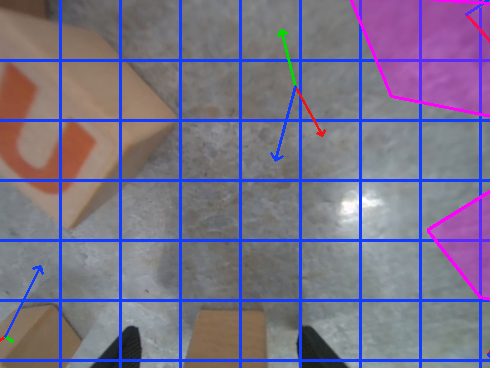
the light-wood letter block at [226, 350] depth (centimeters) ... 8.8
